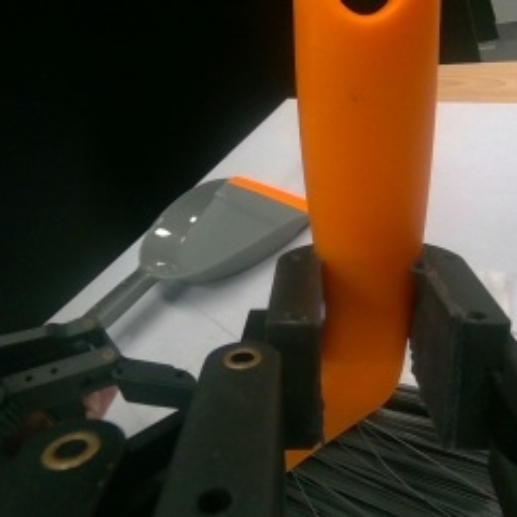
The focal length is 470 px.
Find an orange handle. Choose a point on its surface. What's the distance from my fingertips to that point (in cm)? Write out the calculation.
Where the fingertips would meet: at (361, 285), depth: about 11.2 cm
Orange handle: at (367, 54), depth: about 7.6 cm
Forward = object depth - fingertip depth = 7.6 - 11.2 = -3.6 cm
Right of the fingertips: about -0.2 cm
Down from the fingertips: about -3.9 cm
Total distance = sqrt(forward^2 + right^2 + down^2) = sqrt((-3.6)^2 + (-0.2)^2 + (-3.9)^2) = 5.3 cm
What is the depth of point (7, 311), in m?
0.648
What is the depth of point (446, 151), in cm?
39.9
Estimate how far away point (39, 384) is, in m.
0.200
